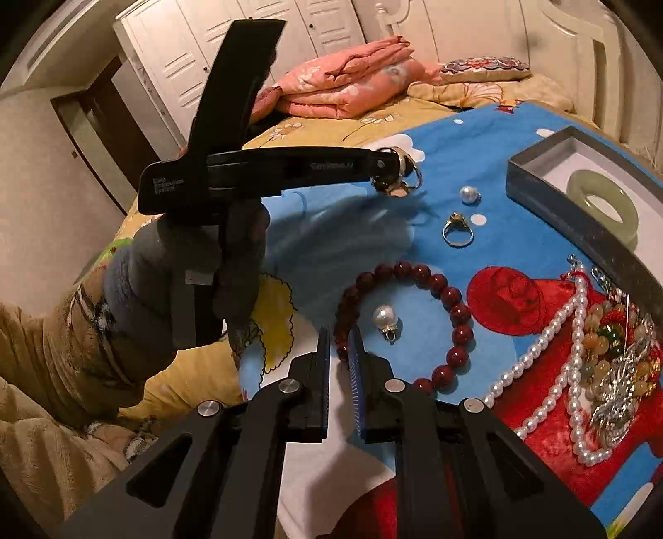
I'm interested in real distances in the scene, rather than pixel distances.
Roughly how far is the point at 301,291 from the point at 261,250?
0.141ft

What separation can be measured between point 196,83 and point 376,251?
7.048 ft

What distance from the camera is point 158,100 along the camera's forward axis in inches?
53.80

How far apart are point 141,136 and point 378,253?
2.80 meters

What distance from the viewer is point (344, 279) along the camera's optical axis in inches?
6.72

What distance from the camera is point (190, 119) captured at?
153.3 centimetres

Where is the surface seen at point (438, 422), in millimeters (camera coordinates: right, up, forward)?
(32, -45, 63)

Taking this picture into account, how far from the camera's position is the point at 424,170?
0.22m

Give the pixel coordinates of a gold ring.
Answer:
(457, 231)

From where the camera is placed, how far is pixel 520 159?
0.15 metres

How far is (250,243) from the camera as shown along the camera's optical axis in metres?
0.14

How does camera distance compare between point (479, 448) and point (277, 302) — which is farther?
point (277, 302)

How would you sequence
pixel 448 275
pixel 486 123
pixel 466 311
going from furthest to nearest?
pixel 486 123, pixel 448 275, pixel 466 311

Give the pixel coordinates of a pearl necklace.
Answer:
(575, 362)

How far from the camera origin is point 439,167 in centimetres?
21.4

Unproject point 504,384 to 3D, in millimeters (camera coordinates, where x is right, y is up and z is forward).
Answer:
(84, -54, 96)

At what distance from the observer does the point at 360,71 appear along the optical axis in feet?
2.46

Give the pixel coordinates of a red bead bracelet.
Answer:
[414, 314]

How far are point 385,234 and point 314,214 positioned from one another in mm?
71

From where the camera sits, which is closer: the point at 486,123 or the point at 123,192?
the point at 486,123

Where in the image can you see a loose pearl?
[469, 193]

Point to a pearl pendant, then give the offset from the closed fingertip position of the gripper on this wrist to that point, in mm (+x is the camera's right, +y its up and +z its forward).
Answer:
(386, 319), offset (27, 12, 5)
